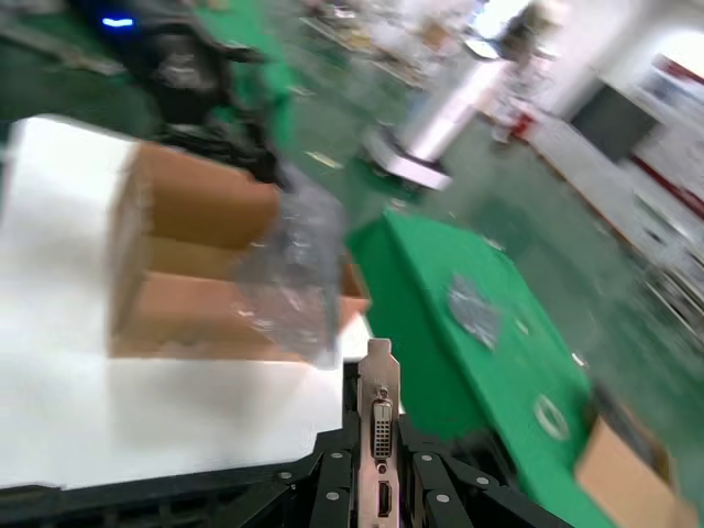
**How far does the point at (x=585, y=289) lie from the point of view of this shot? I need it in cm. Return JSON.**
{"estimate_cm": 440.0}

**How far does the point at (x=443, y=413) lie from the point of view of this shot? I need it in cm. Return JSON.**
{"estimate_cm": 103.3}

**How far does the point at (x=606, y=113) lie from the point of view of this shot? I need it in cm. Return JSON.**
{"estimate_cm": 577.4}

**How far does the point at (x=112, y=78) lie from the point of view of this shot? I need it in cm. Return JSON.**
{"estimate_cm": 216.9}

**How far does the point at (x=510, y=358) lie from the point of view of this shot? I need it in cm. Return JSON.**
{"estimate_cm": 114.7}

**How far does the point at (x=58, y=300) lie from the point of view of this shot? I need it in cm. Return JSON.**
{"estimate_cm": 54.1}

